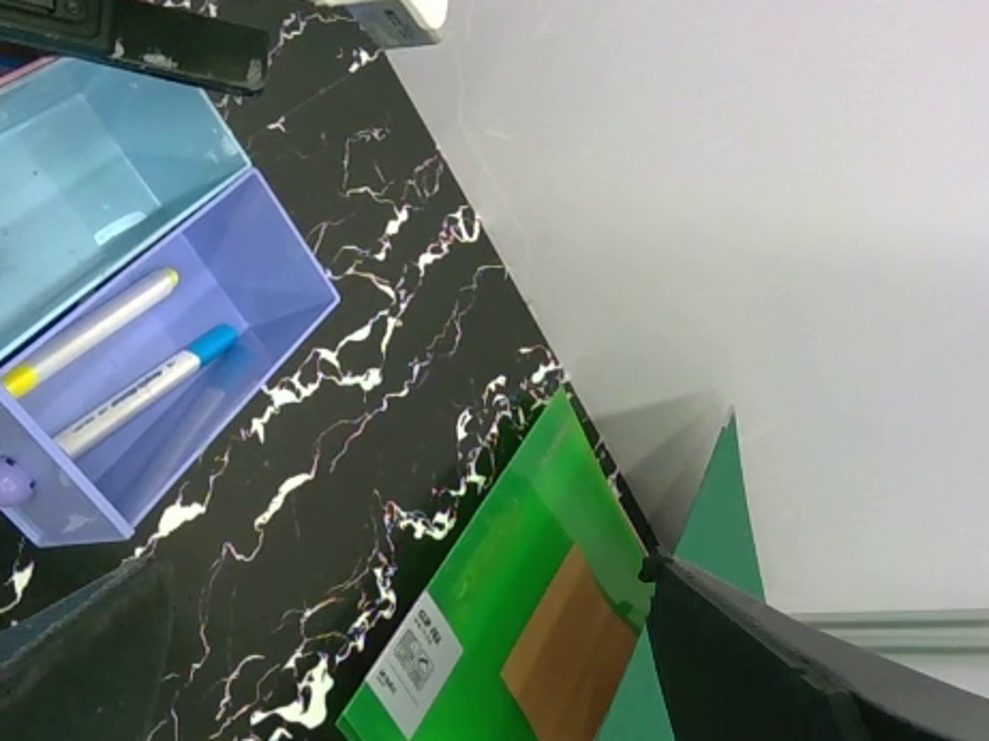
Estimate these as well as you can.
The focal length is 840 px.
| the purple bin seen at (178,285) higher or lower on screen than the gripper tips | Higher. |
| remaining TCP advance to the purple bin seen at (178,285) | 26.4 centimeters. |
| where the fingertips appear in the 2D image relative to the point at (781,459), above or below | Below. |
